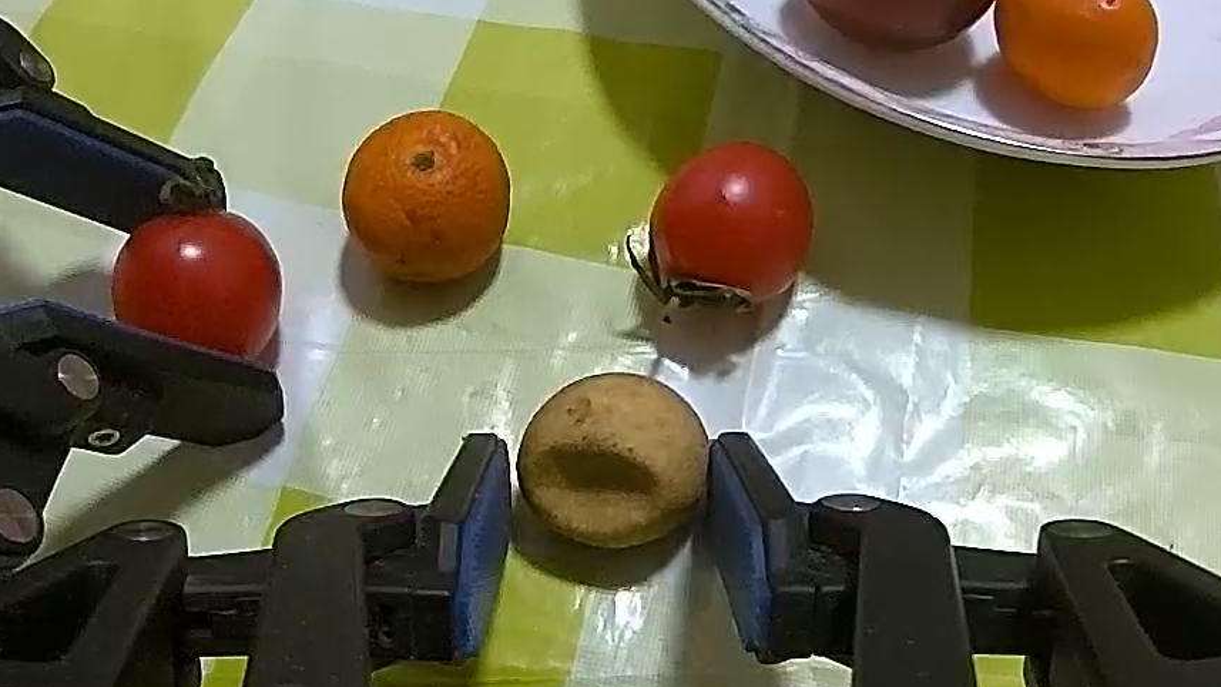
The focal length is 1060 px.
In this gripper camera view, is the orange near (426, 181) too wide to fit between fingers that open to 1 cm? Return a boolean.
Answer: True
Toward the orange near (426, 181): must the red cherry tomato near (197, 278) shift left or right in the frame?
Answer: Right.
